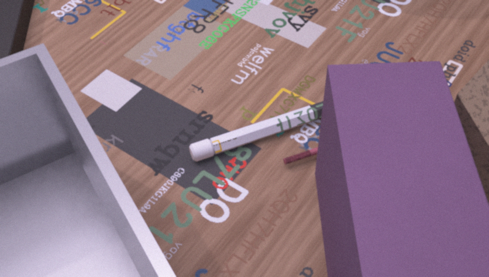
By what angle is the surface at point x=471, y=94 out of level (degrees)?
roughly 42 degrees
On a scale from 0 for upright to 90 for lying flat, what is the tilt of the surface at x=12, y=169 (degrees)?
roughly 0 degrees
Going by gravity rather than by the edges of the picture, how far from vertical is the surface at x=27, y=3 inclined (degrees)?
roughly 0 degrees
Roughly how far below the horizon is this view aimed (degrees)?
roughly 51 degrees
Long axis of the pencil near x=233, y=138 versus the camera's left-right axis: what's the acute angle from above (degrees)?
roughly 23 degrees
